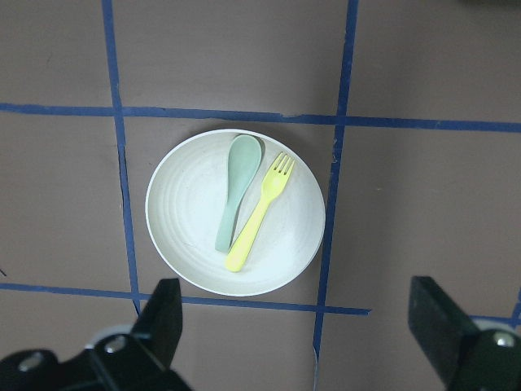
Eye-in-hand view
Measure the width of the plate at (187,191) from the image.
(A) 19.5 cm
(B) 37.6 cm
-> A
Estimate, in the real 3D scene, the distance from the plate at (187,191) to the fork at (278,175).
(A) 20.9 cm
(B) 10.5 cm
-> B
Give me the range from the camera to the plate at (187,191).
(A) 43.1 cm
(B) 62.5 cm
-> A
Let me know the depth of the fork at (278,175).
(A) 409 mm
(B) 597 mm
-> A
